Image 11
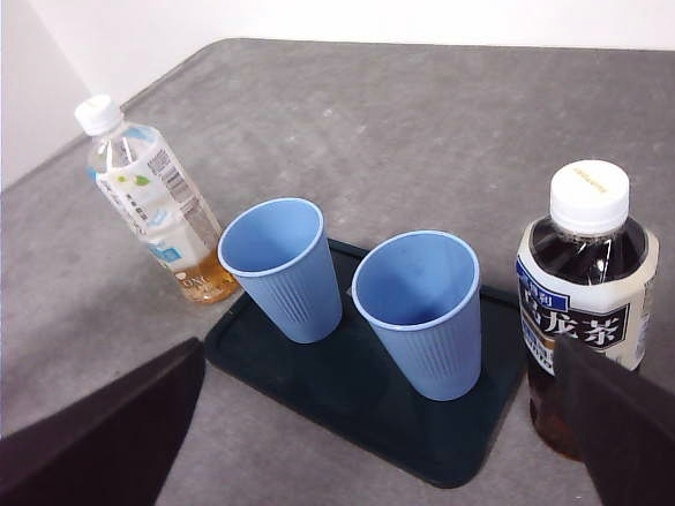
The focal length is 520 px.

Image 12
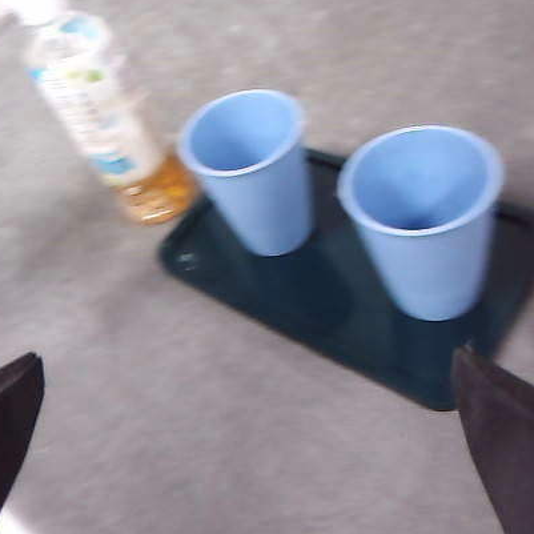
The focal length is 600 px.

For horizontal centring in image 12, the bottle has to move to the right.
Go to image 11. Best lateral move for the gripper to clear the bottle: right.
